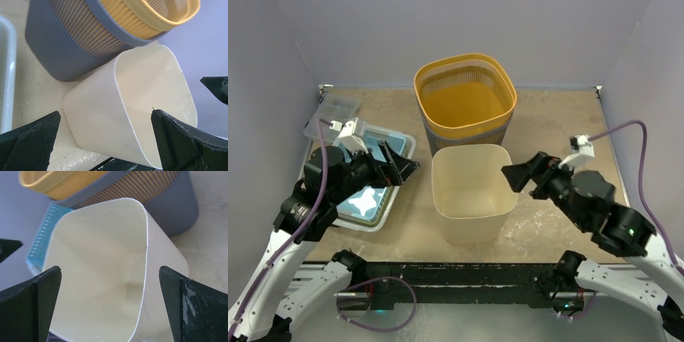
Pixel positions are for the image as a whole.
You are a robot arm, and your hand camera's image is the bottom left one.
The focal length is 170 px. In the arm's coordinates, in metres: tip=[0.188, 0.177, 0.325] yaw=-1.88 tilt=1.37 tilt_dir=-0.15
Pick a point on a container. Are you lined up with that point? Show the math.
Container: at (99, 260)
Where the gripper would land, going straight down: (199, 303)
Error right in the image ≈ -0.180 m
Error up in the image ≈ 0.104 m
Image right, in the arm's axes = (cos(yaw), sin(yaw)) = (cos(-1.88), sin(-1.88)) = (-0.304, -0.953)
Image up, in the arm's axes = (-sin(yaw), cos(yaw)) = (0.953, -0.304)
Move = error right × image right + error up × image up = -0.180 × (-0.304, -0.953) + 0.104 × (0.953, -0.304) = (0.154, 0.140) m
New position = tip + move = (0.188, 0.177) + (0.154, 0.140) = (0.342, 0.317) m
Distance to move = √(0.154² + 0.140²) = 0.208 m
Lined up (within 0.02 m)? 0.208 ≥ 0.02, so no
